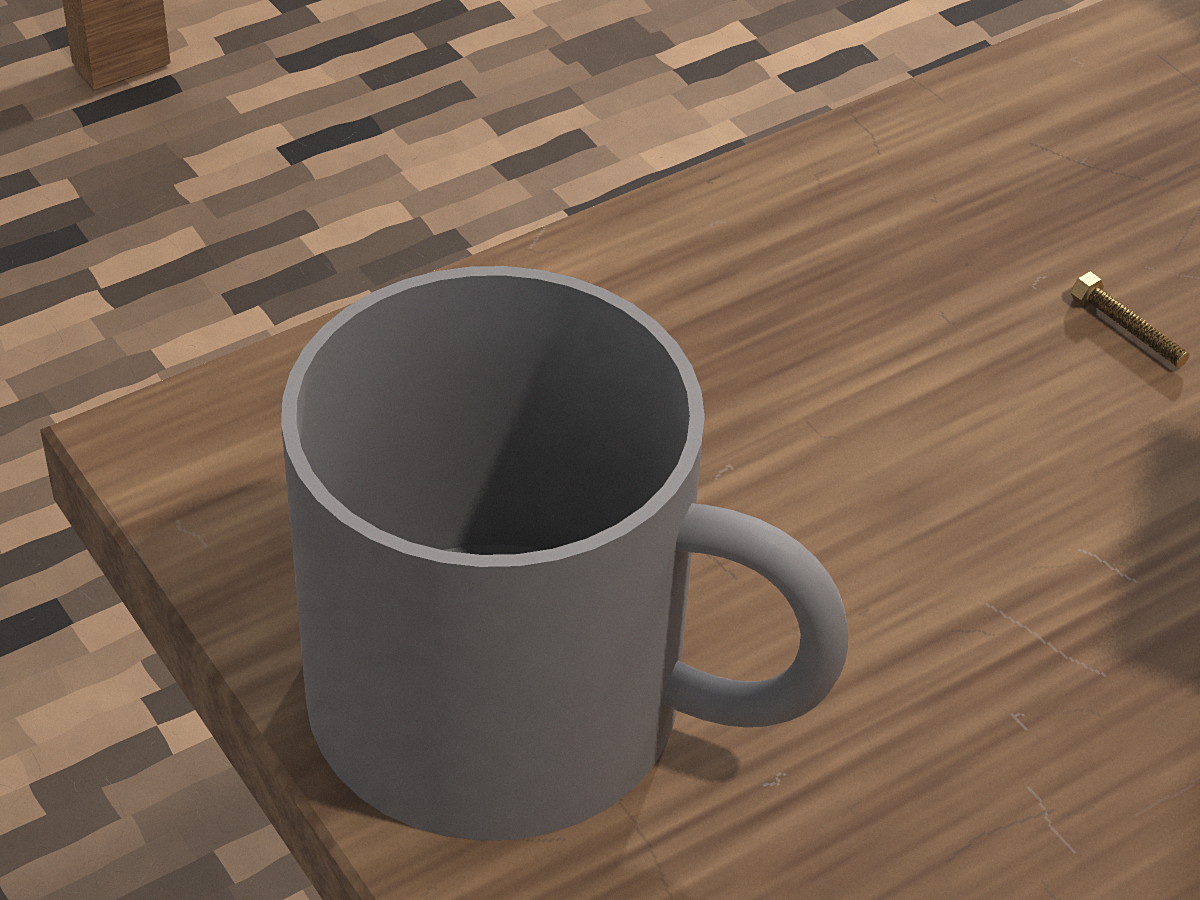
Which one is farther, camera-wise: point <517, 671> or the mug near <502, 467>? Answer: The mug near <502, 467>.
How much farther off is point <296, 161> than the bolt near <1126, 318>? Answer: Around 1275 mm.
Depth check: which is nearer the camera, point <35, 278> or point <444, 377>? Answer: Point <444, 377>.
Checking: how far is the bolt near <1126, 318> from the mug near <502, 467>? Answer: Around 185 mm.
Roughly how far is point <517, 671> from point <425, 290> in the actual scene? Answer: Around 87 mm.
